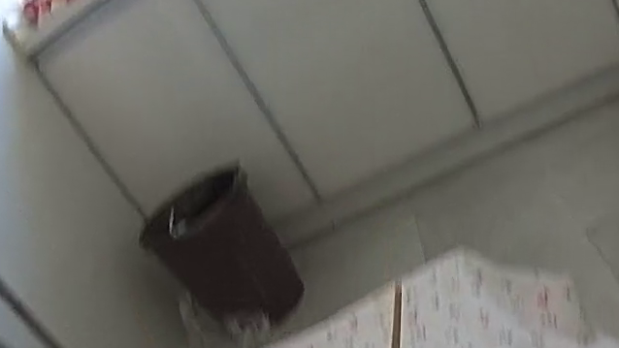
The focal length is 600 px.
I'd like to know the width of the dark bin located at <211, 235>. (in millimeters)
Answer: 217 mm
